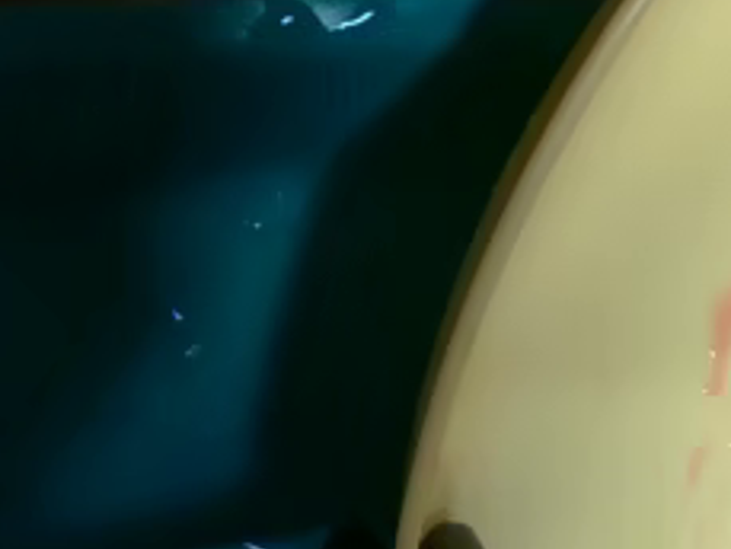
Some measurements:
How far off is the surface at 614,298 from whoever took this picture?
9.1 cm

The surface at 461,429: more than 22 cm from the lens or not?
nope

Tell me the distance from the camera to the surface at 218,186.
9.4 cm

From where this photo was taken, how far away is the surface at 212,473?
10.0 cm

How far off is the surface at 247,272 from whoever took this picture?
9.6 cm

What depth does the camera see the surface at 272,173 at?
9.5 cm

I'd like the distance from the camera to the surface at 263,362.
9.9 cm

